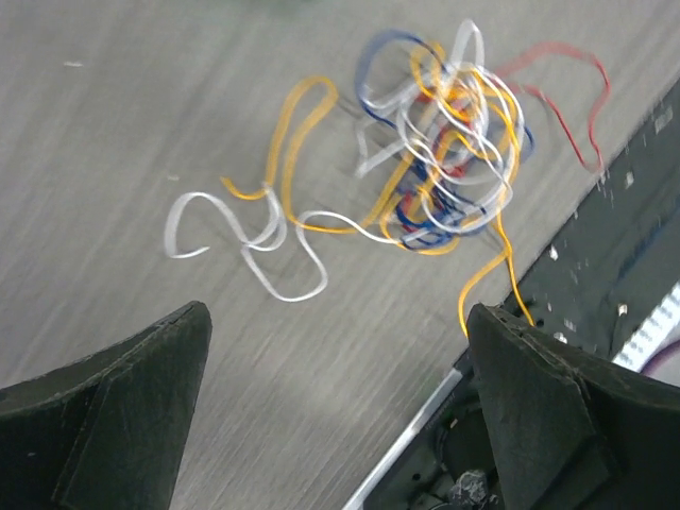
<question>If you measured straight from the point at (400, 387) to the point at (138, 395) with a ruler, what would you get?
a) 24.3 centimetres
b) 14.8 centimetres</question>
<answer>a</answer>
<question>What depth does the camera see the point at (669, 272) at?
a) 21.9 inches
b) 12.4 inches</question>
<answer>b</answer>
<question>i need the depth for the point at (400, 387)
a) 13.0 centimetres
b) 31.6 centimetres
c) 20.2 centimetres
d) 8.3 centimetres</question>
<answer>b</answer>
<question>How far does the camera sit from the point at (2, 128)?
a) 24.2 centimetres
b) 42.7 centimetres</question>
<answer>a</answer>
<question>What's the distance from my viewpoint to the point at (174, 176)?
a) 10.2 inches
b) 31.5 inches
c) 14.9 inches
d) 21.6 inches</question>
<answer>a</answer>
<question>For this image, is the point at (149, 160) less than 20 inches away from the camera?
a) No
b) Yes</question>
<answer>b</answer>
